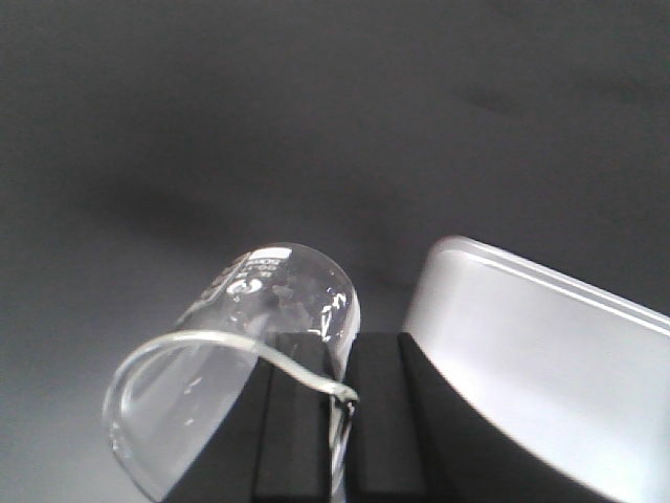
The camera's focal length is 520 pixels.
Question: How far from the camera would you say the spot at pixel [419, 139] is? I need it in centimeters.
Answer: 34.7

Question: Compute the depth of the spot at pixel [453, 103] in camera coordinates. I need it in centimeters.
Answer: 35.2

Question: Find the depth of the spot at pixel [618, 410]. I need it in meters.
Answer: 0.285

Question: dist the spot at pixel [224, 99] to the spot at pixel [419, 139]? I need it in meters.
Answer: 0.142

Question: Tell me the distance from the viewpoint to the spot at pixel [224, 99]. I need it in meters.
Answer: 0.372

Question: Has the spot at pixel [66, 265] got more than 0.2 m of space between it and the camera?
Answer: yep

